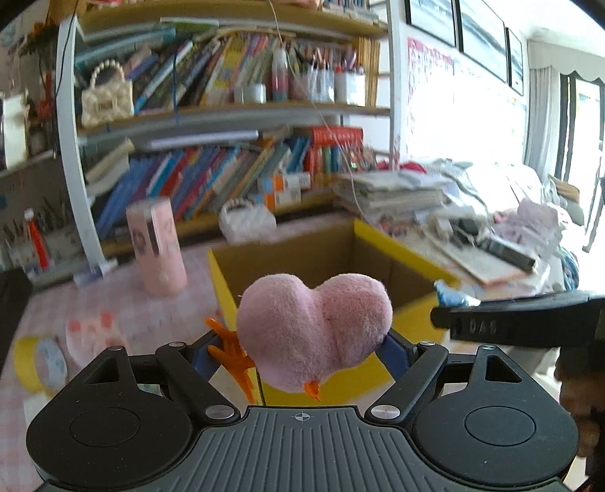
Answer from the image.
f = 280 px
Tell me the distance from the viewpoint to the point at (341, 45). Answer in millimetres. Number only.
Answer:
729
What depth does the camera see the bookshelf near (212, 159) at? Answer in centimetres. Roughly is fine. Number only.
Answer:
69
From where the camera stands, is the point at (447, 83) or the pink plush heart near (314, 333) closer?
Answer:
pink plush heart near (314, 333)
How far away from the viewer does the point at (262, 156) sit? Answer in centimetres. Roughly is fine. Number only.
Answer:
75
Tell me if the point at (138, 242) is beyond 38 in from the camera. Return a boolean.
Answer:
False
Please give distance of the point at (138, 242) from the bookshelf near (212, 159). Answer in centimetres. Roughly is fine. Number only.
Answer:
36
